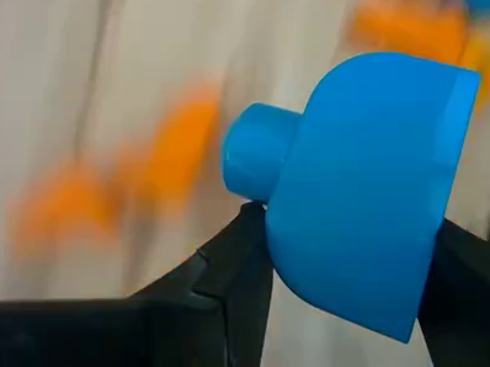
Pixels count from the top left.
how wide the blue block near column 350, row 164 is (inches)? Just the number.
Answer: 2.0
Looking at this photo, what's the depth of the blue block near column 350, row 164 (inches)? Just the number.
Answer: 3.4
